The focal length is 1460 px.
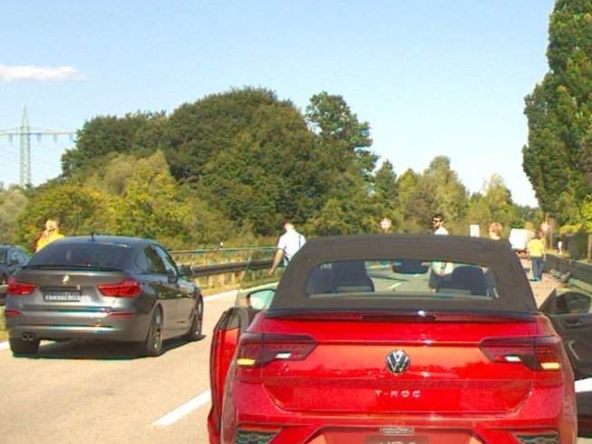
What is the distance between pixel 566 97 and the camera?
207ft

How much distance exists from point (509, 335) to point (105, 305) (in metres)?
11.8

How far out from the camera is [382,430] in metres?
6.91

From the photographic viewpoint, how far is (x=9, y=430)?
11824 mm

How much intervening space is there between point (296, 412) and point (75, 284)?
38.1 feet

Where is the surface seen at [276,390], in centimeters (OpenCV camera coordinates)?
(-9, 76, 693)

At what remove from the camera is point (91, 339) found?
18.8 meters

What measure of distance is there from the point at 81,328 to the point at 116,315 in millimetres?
441

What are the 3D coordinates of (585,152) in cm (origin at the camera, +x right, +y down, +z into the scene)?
(1107, -254, 5539)

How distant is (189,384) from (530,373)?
29.3 ft

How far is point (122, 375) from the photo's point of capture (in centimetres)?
1633

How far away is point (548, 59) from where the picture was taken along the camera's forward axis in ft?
211

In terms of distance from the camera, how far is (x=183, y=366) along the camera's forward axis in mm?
17638

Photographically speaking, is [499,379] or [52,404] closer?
[499,379]

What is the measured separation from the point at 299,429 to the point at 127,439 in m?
4.89

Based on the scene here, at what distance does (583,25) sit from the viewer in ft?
207

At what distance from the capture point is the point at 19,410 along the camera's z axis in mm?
13099

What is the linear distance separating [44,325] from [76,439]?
701 centimetres

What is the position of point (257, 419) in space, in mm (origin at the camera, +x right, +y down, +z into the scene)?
(-177, 878, 6853)
